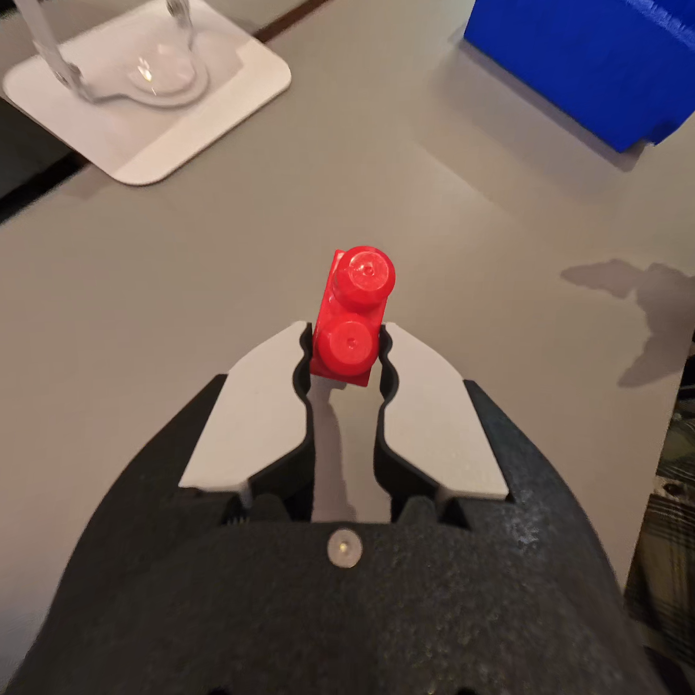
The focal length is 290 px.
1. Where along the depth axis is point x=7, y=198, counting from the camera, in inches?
Around 9.4 inches
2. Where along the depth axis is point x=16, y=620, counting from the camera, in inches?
Around 6.8 inches
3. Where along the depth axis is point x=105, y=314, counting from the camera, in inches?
Around 8.9 inches
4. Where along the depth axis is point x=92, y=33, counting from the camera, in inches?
Around 11.3 inches
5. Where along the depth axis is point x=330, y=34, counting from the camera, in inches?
Around 13.9 inches
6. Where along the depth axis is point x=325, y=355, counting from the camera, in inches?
Around 4.8 inches
